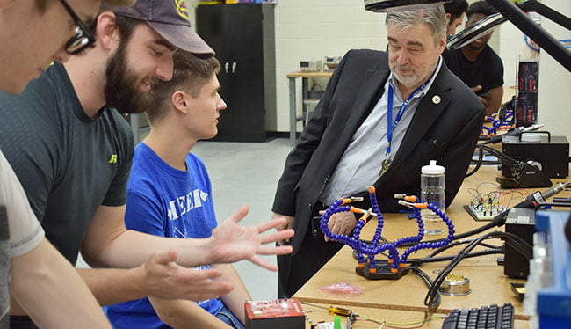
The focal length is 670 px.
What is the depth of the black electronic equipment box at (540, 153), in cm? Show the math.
Edges: (501, 149), (569, 149)
Actual span ≈ 28.2 cm
Span in the image = 569 - 501 = 68 px
Distance = focal length · actual span / span in the image = 670 · 28.2 / 68 = 277.9 cm
